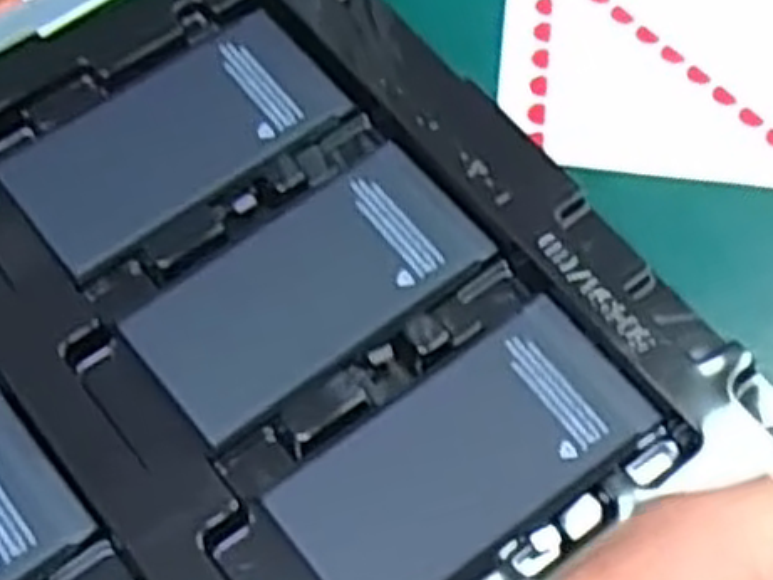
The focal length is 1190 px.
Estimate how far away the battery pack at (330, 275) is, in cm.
30.1
